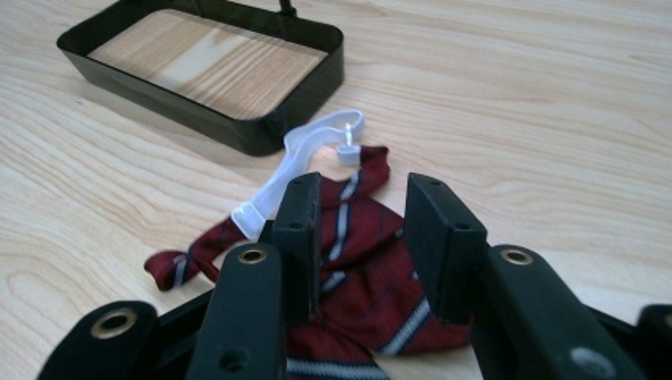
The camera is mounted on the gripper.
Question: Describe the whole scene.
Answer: Two black gripper fingers reach in from the bottom of the view above a crumpled dark red cloth with pale and dark stripes, which looks like a necktie with a light-coloured strap. Behind it is a dark tray with raised sides and a wood-look base. Everything rests on a light wood-grain surface.

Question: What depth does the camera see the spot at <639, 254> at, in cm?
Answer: About 15.1 cm.

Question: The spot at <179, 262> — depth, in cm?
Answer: Roughly 16.1 cm from the viewpoint.

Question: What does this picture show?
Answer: A robot gripper is positioned over a dark red striped piece of fabric with a pale strap, with a dark-rimmed tray behind it on a wooden surface.

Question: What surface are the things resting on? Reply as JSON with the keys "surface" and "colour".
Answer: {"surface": "wood-grain tabletop or floor", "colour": "light tan"}

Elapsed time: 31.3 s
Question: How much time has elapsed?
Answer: The elapsed time is 31.3 seconds.

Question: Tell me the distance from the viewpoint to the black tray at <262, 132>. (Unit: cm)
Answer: Its depth is about 18.6 cm.

